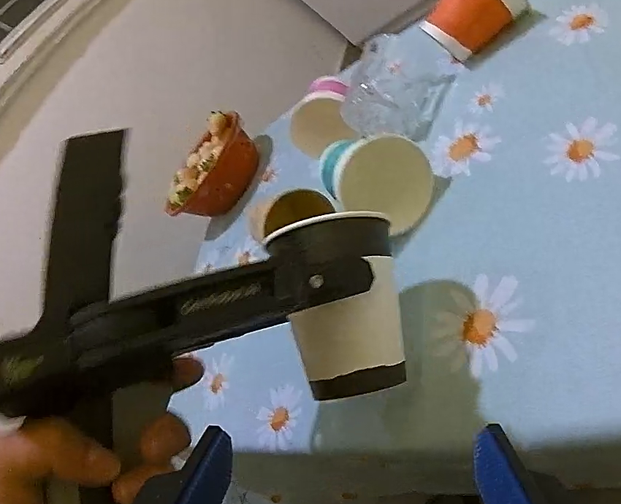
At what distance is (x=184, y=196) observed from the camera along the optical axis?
0.62m

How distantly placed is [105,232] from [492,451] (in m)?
0.15

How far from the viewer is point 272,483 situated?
48.5cm

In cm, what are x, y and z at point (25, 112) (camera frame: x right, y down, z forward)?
(-61.4, -32.4, 79.5)

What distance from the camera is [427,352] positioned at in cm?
26.5

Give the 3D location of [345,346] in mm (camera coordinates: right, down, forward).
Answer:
(17, 46, 215)

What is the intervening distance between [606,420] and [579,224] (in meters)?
0.11

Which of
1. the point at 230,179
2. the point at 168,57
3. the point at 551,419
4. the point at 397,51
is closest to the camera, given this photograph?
the point at 551,419

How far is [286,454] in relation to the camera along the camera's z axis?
12.85 inches

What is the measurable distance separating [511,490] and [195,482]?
69 mm

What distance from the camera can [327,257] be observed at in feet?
0.71

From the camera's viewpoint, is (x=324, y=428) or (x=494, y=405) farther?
(x=324, y=428)

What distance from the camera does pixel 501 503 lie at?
82mm

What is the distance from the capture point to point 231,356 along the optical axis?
0.46m

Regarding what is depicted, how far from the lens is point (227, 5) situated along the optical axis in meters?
1.33

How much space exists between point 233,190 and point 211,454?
56.5 centimetres

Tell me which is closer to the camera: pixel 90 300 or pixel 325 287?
pixel 90 300

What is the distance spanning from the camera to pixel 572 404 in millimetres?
178

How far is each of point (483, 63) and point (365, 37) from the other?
4.865 feet

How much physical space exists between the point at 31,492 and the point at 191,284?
0.11 m

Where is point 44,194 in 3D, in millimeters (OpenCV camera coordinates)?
(-535, -135, 790)

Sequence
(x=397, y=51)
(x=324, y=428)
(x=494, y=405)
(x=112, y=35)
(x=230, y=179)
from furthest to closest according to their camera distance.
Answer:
(x=112, y=35) > (x=230, y=179) > (x=397, y=51) > (x=324, y=428) > (x=494, y=405)

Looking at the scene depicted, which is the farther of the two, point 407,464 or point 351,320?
point 407,464
